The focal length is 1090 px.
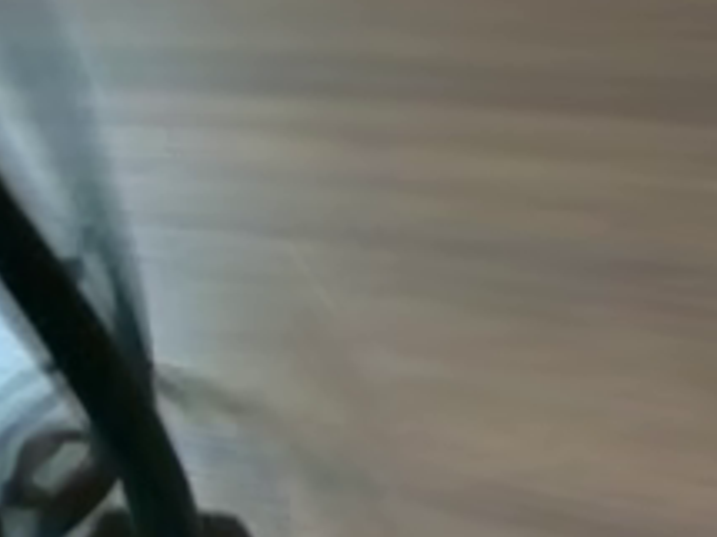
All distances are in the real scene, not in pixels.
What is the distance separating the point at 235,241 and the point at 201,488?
0.214 feet

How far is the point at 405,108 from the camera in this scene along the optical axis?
0.295 metres

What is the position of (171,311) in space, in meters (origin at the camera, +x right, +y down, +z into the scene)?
(-0.051, 0.012, 0.293)

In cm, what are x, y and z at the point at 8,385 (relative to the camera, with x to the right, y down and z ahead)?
(-9.8, 3.3, 29.6)

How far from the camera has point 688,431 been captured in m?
0.262

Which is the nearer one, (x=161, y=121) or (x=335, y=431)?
(x=335, y=431)

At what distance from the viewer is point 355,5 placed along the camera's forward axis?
0.305 m

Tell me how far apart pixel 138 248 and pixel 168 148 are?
0.030 metres

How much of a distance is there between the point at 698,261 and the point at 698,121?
35mm

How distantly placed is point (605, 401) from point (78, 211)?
149mm

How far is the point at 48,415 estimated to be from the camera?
290 mm

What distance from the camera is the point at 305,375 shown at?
0.282 m

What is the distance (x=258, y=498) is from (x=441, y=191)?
91 millimetres

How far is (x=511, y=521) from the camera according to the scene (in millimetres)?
264

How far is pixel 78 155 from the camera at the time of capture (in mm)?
311

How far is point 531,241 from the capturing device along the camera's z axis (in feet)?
0.916

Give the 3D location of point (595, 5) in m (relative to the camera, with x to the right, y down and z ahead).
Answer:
(0.061, -0.069, 0.292)

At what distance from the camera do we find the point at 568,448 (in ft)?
0.874

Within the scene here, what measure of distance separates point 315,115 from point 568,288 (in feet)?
0.266
